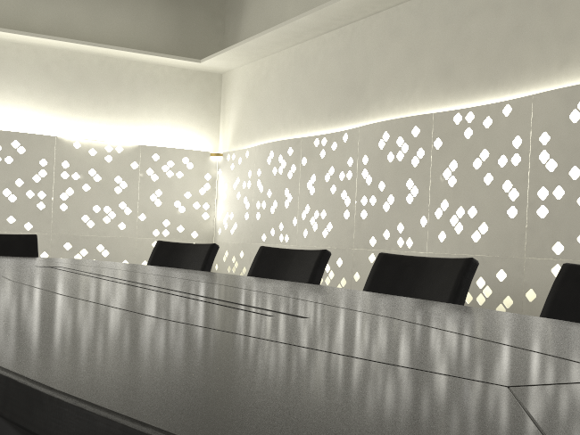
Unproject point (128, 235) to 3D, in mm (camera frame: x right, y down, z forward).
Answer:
(-1126, 127, 5445)

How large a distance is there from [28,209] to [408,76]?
263 cm

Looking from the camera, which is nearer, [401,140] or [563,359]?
[563,359]

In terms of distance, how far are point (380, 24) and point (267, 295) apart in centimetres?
288

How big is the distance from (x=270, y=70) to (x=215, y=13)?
947 mm

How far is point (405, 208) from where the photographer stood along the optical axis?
3888 mm

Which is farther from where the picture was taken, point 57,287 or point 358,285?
point 358,285

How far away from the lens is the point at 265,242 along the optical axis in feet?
16.8

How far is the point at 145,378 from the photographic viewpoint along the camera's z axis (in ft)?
2.07

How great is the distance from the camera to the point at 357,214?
423cm

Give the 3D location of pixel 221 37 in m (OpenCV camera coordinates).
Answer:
(-0.52, -1.35, 5.98)

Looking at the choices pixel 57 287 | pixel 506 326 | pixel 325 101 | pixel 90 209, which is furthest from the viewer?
pixel 90 209

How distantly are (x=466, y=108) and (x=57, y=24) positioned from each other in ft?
10.1

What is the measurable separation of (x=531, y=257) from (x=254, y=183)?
2.43 meters

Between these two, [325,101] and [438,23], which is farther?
[325,101]

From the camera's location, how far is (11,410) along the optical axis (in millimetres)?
616

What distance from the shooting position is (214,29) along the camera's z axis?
595 cm

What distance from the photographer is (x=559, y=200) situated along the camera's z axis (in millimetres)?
3084

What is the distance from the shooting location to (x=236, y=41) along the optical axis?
5808 mm

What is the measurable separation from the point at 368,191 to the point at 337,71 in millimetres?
842

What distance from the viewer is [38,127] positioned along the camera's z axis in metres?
5.29

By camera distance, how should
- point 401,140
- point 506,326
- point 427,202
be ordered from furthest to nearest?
point 401,140 → point 427,202 → point 506,326

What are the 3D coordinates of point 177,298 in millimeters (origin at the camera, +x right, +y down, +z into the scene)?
(-218, 156, 1512)
